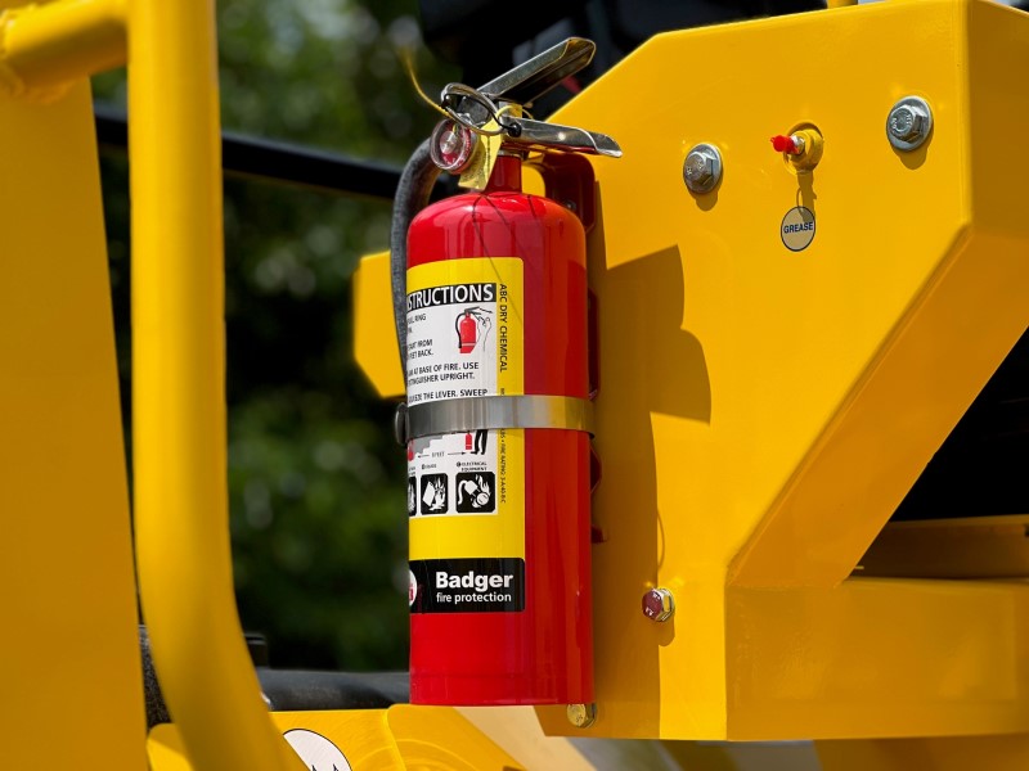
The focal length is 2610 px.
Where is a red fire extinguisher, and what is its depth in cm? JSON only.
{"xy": [513, 420], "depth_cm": 151.5}
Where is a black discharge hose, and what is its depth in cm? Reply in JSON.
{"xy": [398, 233], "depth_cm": 167.9}
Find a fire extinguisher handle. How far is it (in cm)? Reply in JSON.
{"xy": [558, 138], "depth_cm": 156.1}
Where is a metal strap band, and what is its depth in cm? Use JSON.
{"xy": [497, 414], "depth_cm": 151.6}
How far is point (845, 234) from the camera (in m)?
1.477
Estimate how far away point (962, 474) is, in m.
1.823
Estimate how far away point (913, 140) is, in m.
1.447
